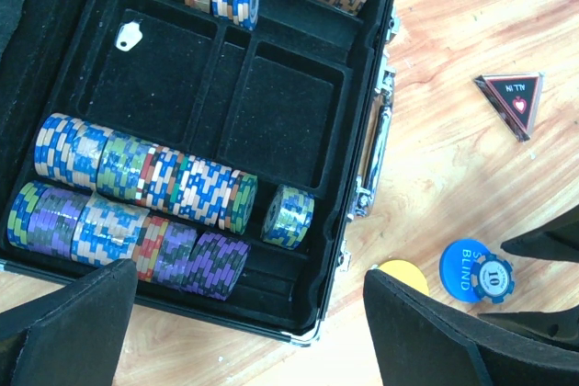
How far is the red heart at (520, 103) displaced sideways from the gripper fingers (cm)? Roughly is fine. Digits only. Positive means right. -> 23
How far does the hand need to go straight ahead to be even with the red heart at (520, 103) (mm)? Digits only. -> 227
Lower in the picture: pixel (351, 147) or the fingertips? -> the fingertips
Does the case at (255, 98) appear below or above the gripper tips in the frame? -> above
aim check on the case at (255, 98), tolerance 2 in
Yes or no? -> yes
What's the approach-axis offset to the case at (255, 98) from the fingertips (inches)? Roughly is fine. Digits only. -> 7
